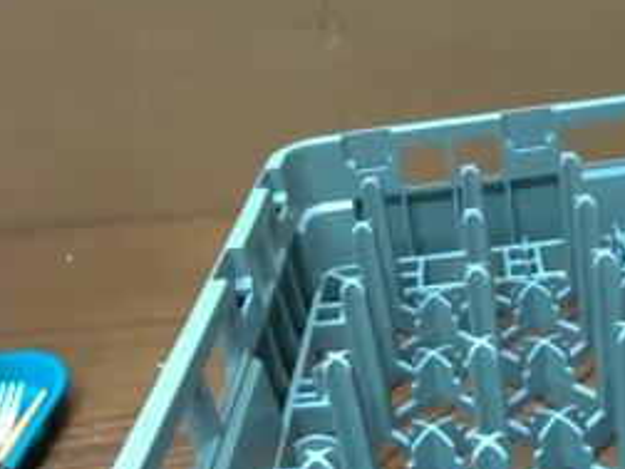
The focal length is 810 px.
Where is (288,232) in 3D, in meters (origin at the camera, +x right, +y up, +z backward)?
(-0.012, 0.002, -0.457)

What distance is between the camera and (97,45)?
2.089 ft

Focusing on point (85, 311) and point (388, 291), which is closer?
point (388, 291)

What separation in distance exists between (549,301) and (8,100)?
473 mm

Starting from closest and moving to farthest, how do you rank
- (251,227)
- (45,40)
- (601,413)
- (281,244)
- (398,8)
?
(601,413)
(251,227)
(281,244)
(398,8)
(45,40)

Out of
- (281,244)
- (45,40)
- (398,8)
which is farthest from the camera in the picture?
(45,40)

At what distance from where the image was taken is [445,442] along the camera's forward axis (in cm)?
35.0

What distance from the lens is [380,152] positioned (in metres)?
0.471

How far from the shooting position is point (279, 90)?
61.9 cm

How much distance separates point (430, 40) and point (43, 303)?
33.3cm

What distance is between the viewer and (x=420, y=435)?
353 mm

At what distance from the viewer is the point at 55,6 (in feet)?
2.064

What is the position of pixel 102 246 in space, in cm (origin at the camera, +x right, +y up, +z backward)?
(-16.4, -0.9, -66.4)

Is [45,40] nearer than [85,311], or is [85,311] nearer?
[85,311]

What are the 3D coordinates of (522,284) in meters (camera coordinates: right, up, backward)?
(0.121, -0.029, -0.454)

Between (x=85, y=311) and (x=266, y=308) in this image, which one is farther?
(x=85, y=311)

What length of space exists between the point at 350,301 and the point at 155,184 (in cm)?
34.3

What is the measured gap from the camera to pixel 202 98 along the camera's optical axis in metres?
0.637

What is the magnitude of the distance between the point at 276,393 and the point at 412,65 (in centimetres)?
29.6

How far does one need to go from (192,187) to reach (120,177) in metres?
0.062

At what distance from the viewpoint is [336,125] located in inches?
24.51

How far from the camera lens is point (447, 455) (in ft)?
1.138

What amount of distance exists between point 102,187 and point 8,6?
158mm
